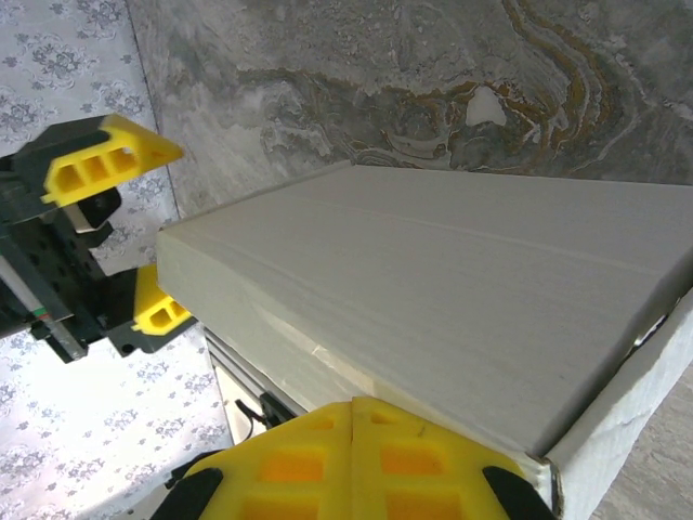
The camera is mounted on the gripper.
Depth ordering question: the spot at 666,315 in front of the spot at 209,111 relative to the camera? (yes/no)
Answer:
yes
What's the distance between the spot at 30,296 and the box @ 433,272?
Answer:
approx. 186 mm
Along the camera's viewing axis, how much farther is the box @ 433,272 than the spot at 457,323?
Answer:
approx. 23 mm
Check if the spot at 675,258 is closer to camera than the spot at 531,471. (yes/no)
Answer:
no
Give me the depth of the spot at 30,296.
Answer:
approx. 193 mm
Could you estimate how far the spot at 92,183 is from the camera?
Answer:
approx. 190 mm
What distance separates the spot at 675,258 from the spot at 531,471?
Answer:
approx. 77 mm
